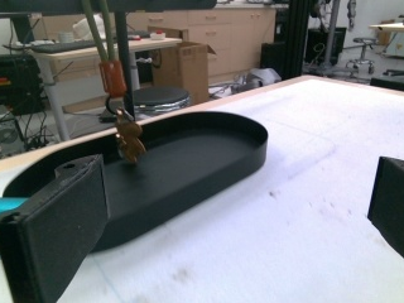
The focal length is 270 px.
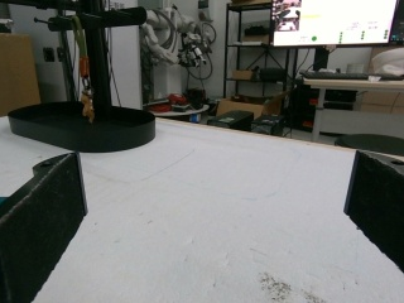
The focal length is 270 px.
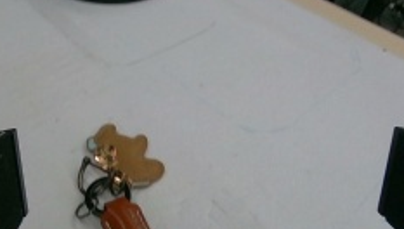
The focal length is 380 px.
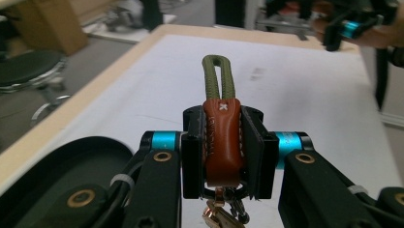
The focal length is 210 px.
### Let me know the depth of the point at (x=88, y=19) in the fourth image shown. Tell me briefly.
Estimated at 273.5 centimetres.

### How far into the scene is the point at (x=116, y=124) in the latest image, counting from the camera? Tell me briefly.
Somewhere near 36.5 centimetres.

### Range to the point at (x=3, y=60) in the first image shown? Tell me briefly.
223.7 centimetres from the camera.

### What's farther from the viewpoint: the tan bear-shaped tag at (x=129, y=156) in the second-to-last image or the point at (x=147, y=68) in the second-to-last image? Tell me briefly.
The point at (x=147, y=68) in the second-to-last image is further.

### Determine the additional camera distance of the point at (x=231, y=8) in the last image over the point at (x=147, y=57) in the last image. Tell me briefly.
166.3 centimetres.

